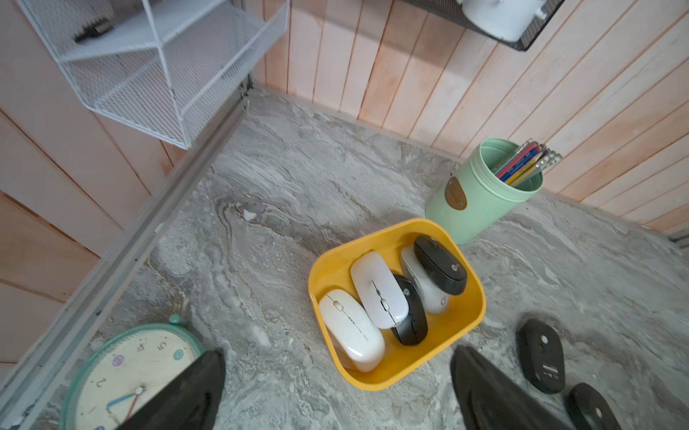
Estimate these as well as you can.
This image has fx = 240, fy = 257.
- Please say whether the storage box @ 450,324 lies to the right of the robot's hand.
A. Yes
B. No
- A. Yes
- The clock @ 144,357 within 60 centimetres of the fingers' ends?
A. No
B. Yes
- B. Yes
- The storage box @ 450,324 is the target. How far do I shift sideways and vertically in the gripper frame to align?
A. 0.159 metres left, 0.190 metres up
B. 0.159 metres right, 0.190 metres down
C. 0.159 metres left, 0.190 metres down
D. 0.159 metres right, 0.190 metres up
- B. 0.159 metres right, 0.190 metres down
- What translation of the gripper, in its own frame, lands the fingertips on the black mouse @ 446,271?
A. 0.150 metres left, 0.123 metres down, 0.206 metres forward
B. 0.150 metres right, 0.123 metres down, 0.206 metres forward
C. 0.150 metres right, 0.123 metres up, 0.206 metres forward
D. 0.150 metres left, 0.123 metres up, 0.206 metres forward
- B. 0.150 metres right, 0.123 metres down, 0.206 metres forward
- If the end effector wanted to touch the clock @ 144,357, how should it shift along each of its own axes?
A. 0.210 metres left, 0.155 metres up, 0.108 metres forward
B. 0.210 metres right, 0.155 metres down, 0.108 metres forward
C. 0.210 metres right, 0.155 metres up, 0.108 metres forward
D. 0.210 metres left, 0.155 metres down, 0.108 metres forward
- D. 0.210 metres left, 0.155 metres down, 0.108 metres forward
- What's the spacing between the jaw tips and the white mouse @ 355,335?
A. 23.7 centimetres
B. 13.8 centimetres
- A. 23.7 centimetres
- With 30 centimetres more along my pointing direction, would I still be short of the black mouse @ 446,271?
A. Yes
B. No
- B. No
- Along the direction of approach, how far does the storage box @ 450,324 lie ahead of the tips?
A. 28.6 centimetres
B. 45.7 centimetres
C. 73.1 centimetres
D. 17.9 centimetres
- D. 17.9 centimetres
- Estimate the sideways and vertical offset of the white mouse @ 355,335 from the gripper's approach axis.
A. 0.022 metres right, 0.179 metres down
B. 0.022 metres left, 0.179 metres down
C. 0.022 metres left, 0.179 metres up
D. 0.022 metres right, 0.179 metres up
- A. 0.022 metres right, 0.179 metres down
